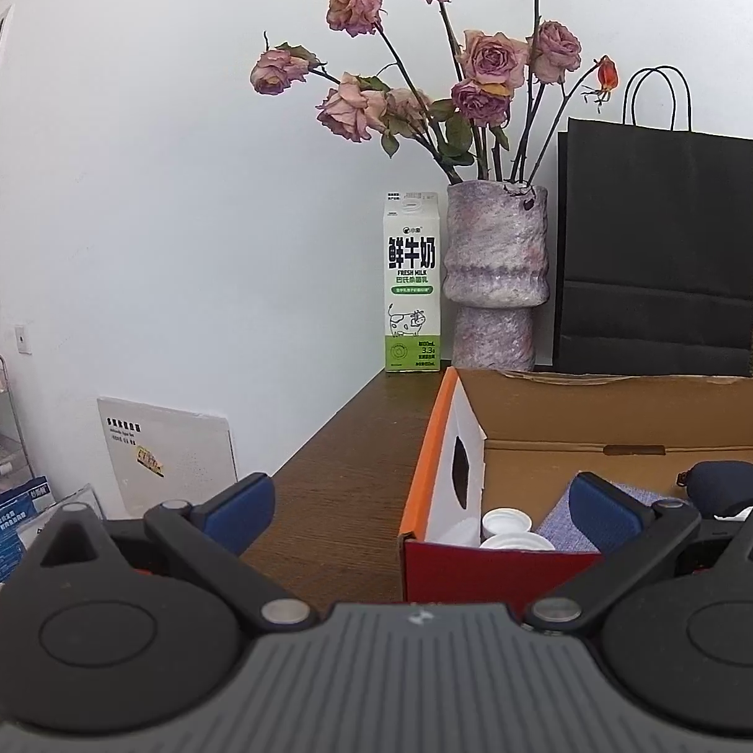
Operator: Pulling the black paper bag at (656, 251) to centre it in the picture: is the trailing edge its left or right side?
Robot: right
Operator: If you had to point to where the black paper bag at (656, 251) isn't, would you point left or right of centre?
Robot: left
